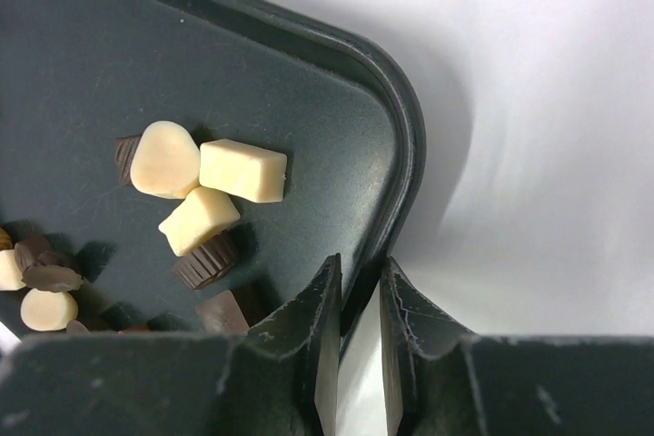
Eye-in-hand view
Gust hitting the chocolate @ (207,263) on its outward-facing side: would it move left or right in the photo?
Right.
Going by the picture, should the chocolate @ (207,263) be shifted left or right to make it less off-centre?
Right.
